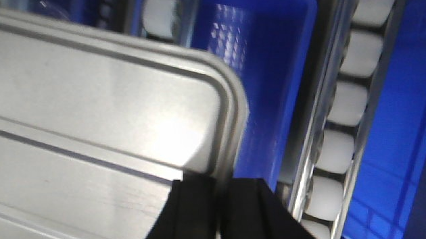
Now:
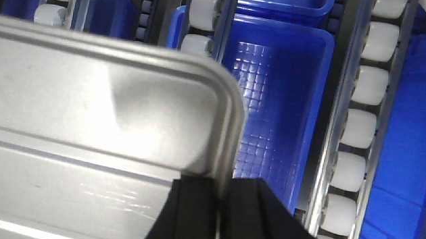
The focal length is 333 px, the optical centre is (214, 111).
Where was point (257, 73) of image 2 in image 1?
[235, 40]
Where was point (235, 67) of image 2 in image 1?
[213, 34]
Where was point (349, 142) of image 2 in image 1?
[337, 118]
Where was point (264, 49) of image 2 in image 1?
[243, 15]
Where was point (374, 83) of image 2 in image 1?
[366, 51]
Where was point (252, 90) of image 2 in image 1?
[231, 59]
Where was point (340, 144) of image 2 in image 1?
[326, 121]
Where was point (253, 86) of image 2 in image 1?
[232, 55]
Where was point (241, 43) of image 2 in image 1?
[217, 7]
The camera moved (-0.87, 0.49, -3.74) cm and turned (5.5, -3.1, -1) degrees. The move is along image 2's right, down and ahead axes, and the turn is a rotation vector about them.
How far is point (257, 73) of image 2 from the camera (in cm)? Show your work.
Same point in image 1: (235, 40)
Lens distortion: small
Corrected for the turn = (235, 40) rotated by (-5.5, 3.1, 1) degrees = (254, 73)
Disparity in x = 254 - 257 = -3 px, too small to triangulate
Depth by eye ≈ 82.9 cm
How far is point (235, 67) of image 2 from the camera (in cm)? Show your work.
Same point in image 1: (213, 34)
Lens distortion: small
Corrected for the turn = (213, 34) rotated by (-5.5, 3.1, 1) degrees = (232, 67)
Disparity in x = 232 - 235 = -3 px, too small to triangulate
Depth by eye ≈ 84.1 cm
